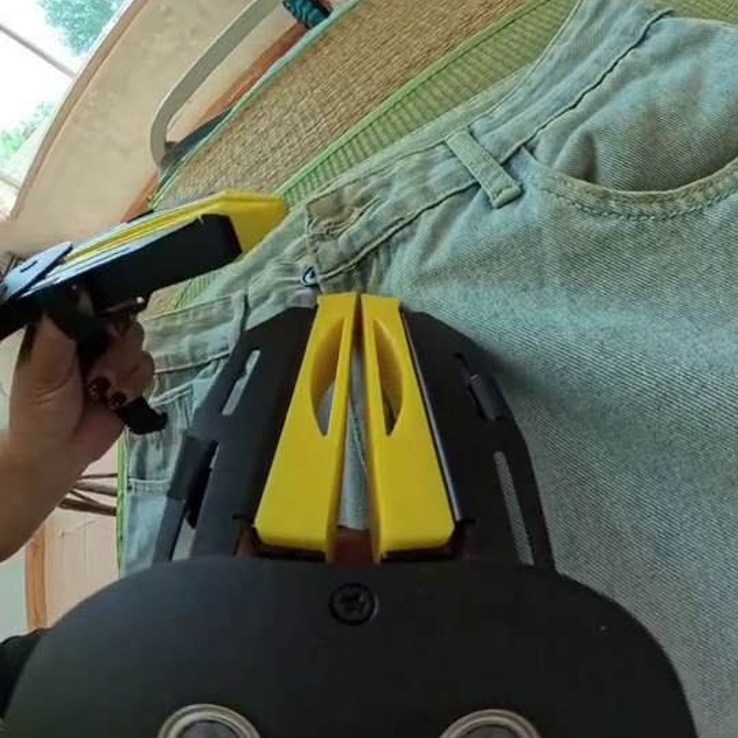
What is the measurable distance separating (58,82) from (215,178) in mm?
2679

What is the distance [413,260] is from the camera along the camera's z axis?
16.8 centimetres

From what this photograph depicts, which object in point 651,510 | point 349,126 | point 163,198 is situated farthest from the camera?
point 163,198

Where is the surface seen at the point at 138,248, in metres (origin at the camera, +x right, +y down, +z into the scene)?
(-0.093, -0.046, 0.132)

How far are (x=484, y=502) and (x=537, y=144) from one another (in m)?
0.151

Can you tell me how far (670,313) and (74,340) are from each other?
235mm

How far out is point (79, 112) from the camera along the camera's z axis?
1.590 metres

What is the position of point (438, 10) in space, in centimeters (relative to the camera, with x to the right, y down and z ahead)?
(6.9, -31.3, 24.4)

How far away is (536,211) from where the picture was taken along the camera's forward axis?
13.4 cm

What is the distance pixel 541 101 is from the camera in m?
0.147

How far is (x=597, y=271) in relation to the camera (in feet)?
0.392

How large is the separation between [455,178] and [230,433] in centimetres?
15.4

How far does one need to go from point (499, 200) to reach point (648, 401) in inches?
3.80

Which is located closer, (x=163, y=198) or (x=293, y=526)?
(x=293, y=526)

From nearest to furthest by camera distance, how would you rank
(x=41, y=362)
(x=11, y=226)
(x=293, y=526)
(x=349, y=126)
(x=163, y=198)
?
(x=293, y=526) → (x=41, y=362) → (x=349, y=126) → (x=163, y=198) → (x=11, y=226)

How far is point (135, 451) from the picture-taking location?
26.7 centimetres

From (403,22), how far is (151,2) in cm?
224.1

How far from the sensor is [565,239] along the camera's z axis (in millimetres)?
126

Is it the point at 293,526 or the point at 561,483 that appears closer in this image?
the point at 293,526

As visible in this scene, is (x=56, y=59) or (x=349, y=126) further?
(x=56, y=59)

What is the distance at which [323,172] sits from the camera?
0.259 metres

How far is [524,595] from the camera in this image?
5.2cm

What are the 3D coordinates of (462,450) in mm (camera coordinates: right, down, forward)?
(19, 17, 77)
